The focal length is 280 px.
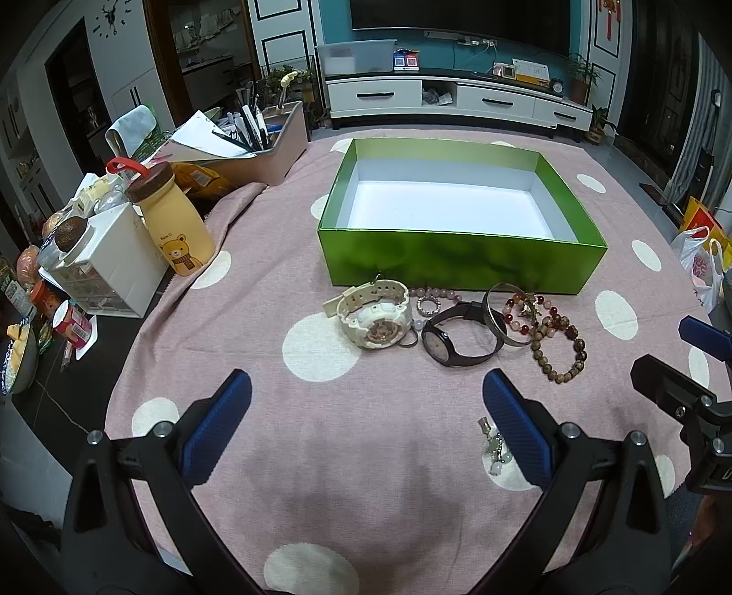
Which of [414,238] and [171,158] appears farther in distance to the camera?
[171,158]

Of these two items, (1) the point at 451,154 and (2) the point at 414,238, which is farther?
(1) the point at 451,154

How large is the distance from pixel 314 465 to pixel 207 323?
0.18 metres

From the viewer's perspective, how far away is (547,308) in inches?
9.64

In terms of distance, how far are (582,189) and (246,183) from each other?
0.61 meters

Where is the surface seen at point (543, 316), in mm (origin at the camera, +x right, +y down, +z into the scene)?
(178, 26, 241)

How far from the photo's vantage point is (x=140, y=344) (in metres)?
0.23

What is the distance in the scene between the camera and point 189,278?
11.68 inches

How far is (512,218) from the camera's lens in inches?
13.04

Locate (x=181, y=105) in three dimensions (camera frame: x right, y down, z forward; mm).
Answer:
(-1659, -1658, 1701)

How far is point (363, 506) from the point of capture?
0.16 meters

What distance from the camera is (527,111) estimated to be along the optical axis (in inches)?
57.63

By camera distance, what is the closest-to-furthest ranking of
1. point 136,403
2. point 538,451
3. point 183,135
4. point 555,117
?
point 538,451 → point 136,403 → point 183,135 → point 555,117

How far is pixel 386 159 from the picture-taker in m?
0.37

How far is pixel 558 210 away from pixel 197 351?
449 millimetres

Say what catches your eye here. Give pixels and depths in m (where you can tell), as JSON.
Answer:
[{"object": "pen tray", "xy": [255, 151], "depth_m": 0.382}, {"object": "white drawer box", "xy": [104, 266]}, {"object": "black watch", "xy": [457, 341]}, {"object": "green bead charm", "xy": [494, 446], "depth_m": 0.175}, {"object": "yellow bear bottle", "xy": [171, 220], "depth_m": 0.262}, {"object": "brown wooden bead bracelet", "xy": [560, 350]}]

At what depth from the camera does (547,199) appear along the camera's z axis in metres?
0.31

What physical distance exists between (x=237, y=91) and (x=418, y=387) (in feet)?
13.22
